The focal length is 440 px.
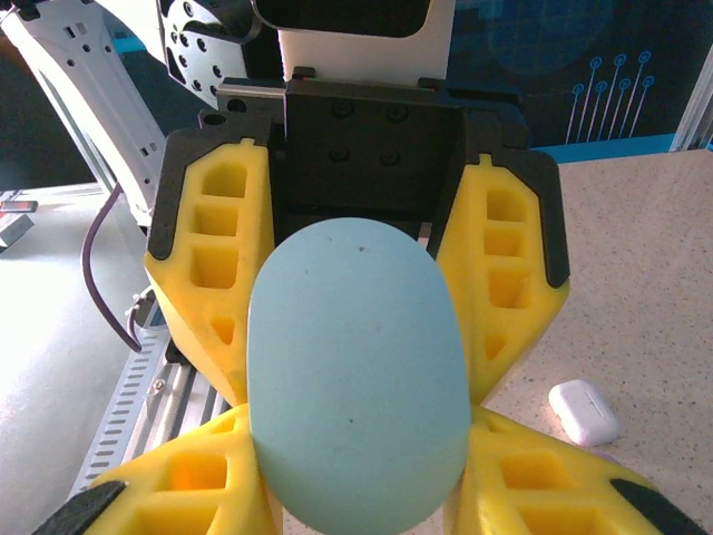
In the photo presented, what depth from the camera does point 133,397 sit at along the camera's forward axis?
0.471m

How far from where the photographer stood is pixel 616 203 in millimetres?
623

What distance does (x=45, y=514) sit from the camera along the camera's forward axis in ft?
1.297

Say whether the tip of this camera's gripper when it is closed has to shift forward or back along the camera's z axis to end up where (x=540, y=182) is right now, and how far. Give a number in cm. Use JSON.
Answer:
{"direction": "forward", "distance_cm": 2.2}

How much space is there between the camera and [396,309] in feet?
0.275

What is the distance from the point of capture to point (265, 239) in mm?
110

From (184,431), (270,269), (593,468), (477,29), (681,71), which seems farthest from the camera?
(681,71)

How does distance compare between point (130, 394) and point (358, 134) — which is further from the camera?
point (130, 394)

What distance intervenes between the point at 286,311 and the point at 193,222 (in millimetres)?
40

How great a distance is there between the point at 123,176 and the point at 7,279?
400mm

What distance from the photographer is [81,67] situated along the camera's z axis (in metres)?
0.353

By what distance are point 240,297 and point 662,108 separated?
88.3 cm

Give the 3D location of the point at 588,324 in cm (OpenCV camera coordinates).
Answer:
(25.3, 5.8, 47.5)

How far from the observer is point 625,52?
0.673 metres

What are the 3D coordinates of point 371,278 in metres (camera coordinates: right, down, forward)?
(0.003, 0.001, 0.086)

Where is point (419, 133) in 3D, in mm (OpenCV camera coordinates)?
(18, -42, 131)

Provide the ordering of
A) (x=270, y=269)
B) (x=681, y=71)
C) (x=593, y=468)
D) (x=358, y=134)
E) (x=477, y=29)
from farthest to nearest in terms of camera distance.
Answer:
(x=681, y=71)
(x=477, y=29)
(x=358, y=134)
(x=270, y=269)
(x=593, y=468)

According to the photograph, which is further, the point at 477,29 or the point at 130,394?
the point at 477,29

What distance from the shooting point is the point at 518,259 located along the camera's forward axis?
4.22 inches

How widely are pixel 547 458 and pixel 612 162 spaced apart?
0.766 metres

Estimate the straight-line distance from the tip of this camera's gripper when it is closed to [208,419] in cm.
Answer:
39.7

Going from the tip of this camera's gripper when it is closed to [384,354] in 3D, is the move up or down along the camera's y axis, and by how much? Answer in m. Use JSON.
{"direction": "up", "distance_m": 0.020}

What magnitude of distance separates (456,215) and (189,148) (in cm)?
7.2

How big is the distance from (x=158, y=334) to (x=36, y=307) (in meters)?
0.211

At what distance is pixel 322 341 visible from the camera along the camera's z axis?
0.263ft

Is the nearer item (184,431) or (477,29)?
(184,431)

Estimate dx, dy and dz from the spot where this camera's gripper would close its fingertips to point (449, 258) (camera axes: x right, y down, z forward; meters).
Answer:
(0.024, -0.038, 0.027)
